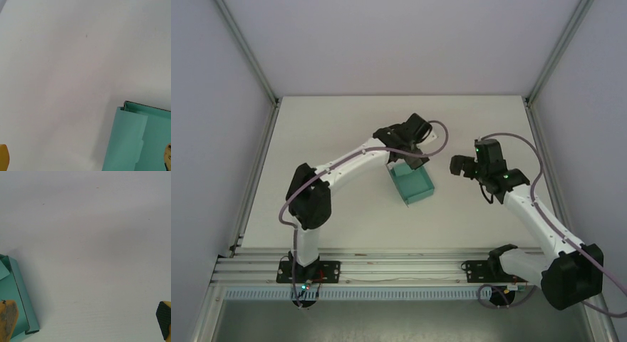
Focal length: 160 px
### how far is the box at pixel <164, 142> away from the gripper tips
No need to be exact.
0.16 m

